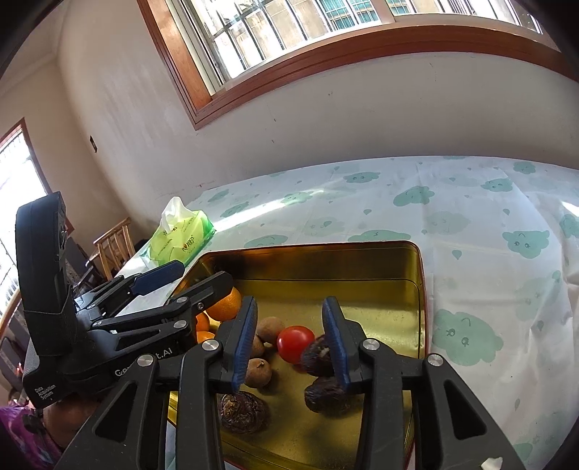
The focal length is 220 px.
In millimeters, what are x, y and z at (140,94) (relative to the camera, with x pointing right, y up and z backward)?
(-749, 772, -742)

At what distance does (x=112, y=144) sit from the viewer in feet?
4.118

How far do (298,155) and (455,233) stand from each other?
53.3 centimetres

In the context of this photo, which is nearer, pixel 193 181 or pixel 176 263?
pixel 176 263

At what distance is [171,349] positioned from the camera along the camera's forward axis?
0.094 m

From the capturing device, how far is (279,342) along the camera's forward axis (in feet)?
0.530

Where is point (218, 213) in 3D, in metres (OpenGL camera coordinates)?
(-0.159, 0.073, -0.487)

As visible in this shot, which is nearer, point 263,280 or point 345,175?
point 263,280

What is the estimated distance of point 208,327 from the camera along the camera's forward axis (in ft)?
0.703

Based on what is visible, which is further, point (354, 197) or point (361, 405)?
point (354, 197)

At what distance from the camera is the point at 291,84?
18.94 inches

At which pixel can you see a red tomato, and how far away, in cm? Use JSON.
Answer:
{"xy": [295, 343], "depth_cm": 15.4}

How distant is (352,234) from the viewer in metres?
0.265

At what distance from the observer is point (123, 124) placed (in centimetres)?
100.4

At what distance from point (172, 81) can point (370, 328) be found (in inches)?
38.89

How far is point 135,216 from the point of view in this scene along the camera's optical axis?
203.7 cm

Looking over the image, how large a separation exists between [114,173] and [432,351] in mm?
2496

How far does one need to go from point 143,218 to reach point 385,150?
2.213 meters
